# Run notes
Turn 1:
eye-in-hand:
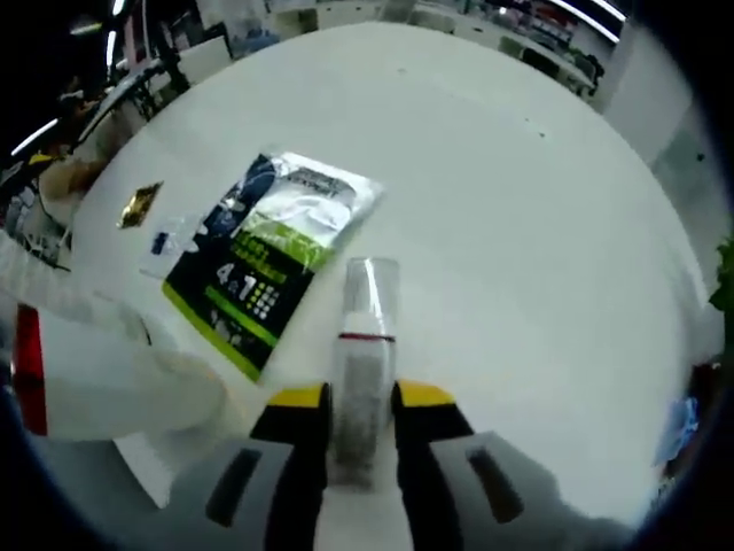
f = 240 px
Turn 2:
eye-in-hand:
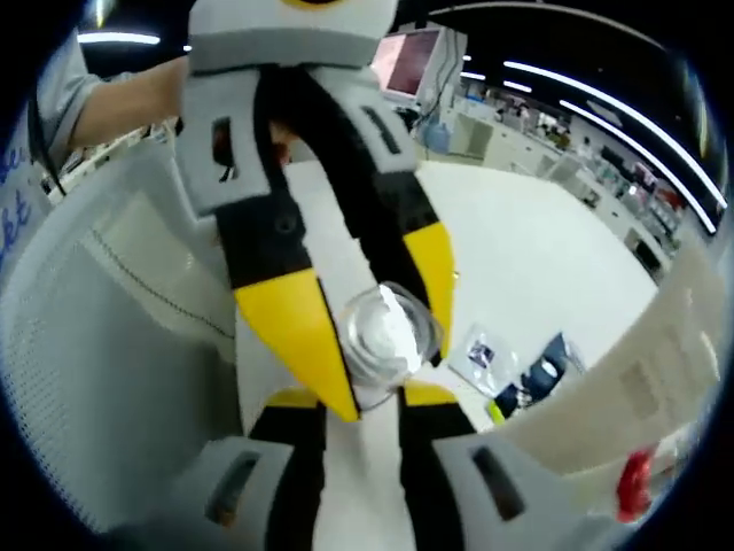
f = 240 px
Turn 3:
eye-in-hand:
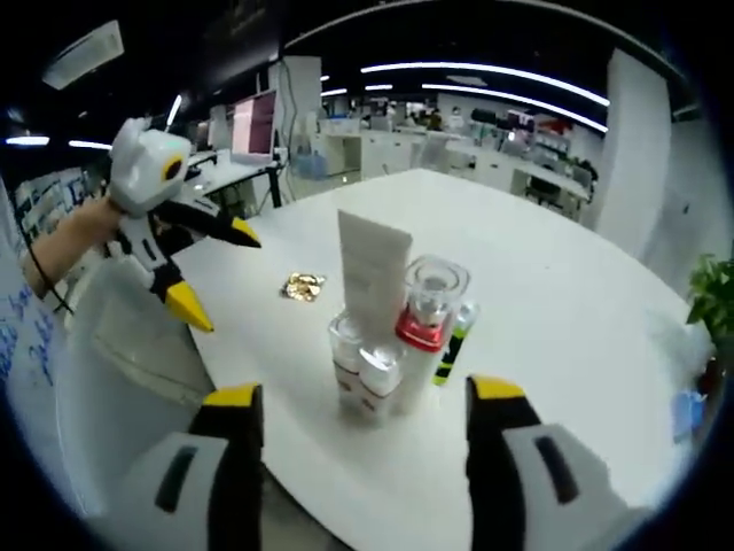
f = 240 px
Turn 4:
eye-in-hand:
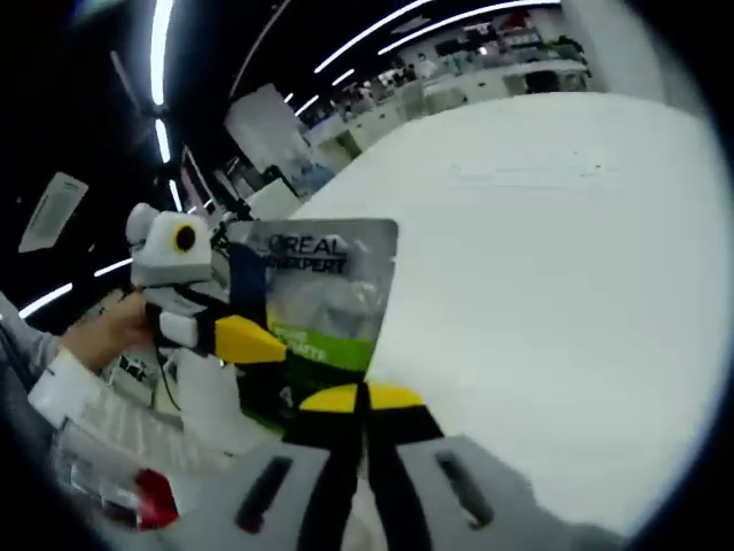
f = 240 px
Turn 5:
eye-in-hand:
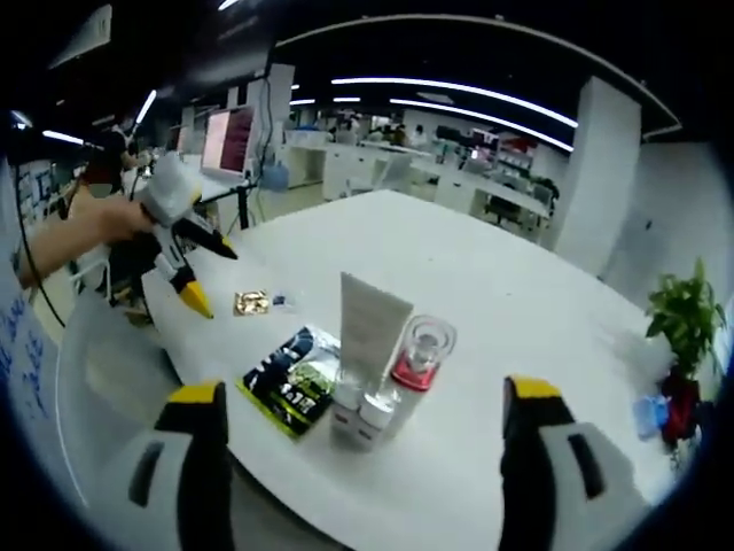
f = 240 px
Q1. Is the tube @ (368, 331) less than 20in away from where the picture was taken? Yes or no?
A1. Yes

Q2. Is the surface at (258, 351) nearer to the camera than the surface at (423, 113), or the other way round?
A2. surface at (258, 351)

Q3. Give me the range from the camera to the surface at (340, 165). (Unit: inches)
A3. 110.9

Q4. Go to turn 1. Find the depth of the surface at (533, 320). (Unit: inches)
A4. 5.2

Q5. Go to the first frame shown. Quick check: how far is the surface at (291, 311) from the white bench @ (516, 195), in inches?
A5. 7.9

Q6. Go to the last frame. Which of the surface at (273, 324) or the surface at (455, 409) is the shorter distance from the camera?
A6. surface at (455, 409)

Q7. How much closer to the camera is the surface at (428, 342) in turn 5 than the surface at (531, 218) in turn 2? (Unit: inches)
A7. 9.7

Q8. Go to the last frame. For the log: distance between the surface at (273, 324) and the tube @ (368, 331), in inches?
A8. 9.5

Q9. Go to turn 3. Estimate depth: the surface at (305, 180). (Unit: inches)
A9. 140.5

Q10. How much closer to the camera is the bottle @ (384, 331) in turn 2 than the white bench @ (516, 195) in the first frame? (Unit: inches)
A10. 3.9

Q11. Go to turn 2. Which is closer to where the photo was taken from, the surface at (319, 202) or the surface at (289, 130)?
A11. surface at (289, 130)

